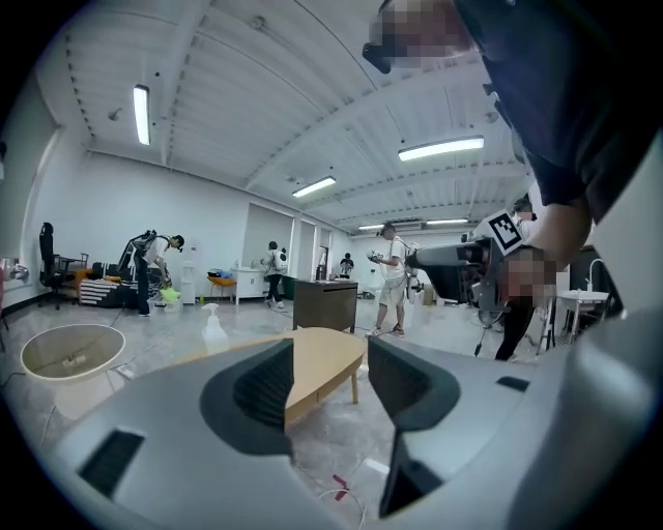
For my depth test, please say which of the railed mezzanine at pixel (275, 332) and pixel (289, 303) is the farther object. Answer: Not in view.
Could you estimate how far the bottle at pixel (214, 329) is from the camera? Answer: 0.39 m.
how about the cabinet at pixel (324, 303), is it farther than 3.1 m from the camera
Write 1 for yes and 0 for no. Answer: 0
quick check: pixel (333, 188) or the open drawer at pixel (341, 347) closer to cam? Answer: Not in view.
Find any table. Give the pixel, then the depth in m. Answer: (329, 364), 0.65 m
